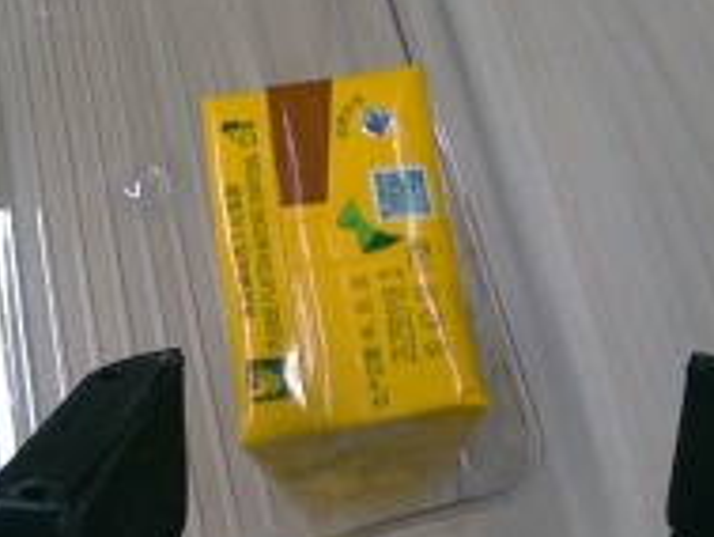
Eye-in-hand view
Q: Please estimate how far point (413, 206) lies from the yellow drink carton at (353, 277). Answer in cm.
A: distance from point (413, 206) to the yellow drink carton at (353, 277) is roughly 1.6 cm
Q: Distance from camera: which is greater, point (202, 247) or point (391, 463)?
A: Given point (202, 247) and point (391, 463), the farther one from the lens is point (202, 247).
Q: I'd like the distance from the camera to the yellow drink carton at (353, 277). Answer in cm.
A: The camera is separated from the yellow drink carton at (353, 277) by 13.2 cm.
Q: Measure how far point (300, 141) and point (338, 251) are from each other. Answer in cm.
A: A straight line from point (300, 141) to point (338, 251) would be 2.1 cm long.
Q: what's the real distance point (379, 141) to point (202, 247)
Answer in cm.
A: The vector from point (379, 141) to point (202, 247) has a length of 13.1 cm.
Q: What distance is there between point (470, 327) and point (391, 463) (cm)?
A: A string stretched from point (470, 327) to point (391, 463) would measure 3.6 cm.
Q: From this vantage point, how far off is point (338, 251) (cm)?
A: The range from the camera to point (338, 251) is 13.4 cm.
